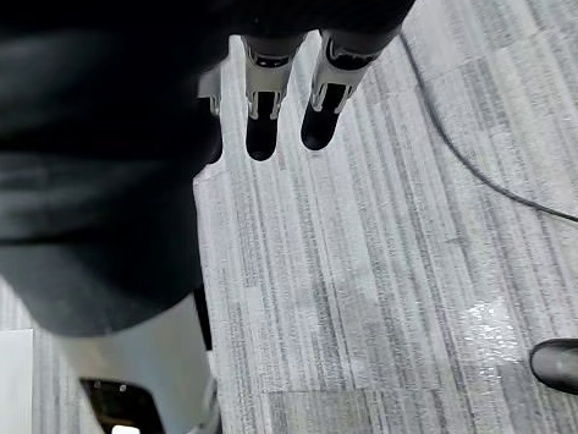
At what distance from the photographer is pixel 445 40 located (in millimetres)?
627

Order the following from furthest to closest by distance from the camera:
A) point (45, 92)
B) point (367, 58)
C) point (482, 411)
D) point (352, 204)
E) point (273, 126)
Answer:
1. point (352, 204)
2. point (482, 411)
3. point (273, 126)
4. point (367, 58)
5. point (45, 92)

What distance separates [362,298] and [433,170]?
0.231 metres

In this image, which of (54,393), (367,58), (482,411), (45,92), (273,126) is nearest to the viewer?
(45,92)

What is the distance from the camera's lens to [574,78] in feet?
1.835

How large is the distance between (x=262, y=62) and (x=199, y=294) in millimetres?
83

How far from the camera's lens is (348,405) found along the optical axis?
595 mm

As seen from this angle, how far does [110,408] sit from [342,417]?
0.611 meters

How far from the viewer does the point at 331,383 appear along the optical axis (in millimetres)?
609

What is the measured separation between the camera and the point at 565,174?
0.549 meters

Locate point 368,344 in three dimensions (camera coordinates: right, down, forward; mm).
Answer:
(123, 201, 605)

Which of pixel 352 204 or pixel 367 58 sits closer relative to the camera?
pixel 367 58

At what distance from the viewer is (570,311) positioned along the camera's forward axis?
528 millimetres

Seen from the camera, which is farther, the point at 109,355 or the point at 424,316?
the point at 424,316

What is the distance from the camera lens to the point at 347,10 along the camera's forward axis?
0.242ft

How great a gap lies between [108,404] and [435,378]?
592 millimetres

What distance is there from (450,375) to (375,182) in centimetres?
30.6

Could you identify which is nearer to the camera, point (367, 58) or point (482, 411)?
point (367, 58)

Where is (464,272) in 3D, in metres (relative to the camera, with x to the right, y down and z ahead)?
(0.253, 0.080, 0.577)

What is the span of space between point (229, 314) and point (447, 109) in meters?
0.519

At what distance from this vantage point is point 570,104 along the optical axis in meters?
0.558

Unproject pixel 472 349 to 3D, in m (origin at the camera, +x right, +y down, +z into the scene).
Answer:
(0.255, 0.186, 0.558)

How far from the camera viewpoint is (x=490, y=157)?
583 millimetres
